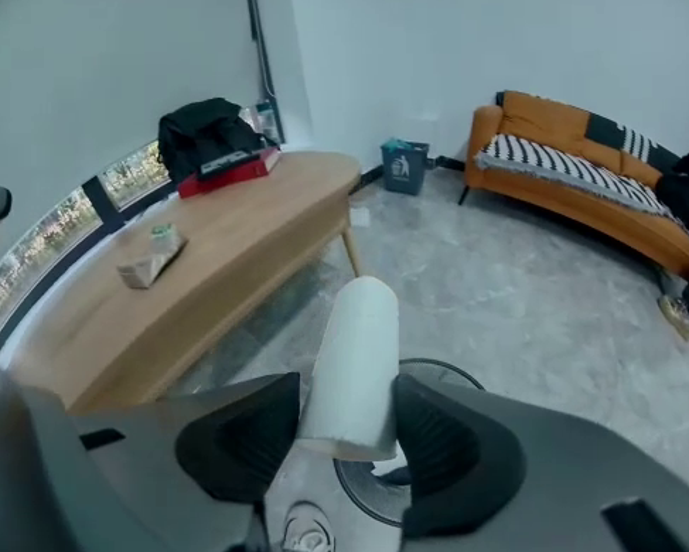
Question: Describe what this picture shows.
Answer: A gripper with dark fingertips holds a white cylindrical roll above a grey floor, with a wooden table holding a black bag on the left and an orange sofa against the wall on the right.

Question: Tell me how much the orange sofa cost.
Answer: Can't tell from the photo.

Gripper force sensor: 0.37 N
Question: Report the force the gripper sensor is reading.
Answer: 0.37 N

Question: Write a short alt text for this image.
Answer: A gripper holding a white roll in a room with a wooden table and an orange sofa.

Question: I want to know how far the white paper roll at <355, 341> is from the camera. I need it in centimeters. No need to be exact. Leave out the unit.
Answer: 10

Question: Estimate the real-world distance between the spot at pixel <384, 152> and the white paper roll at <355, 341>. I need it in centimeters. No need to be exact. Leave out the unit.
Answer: 128

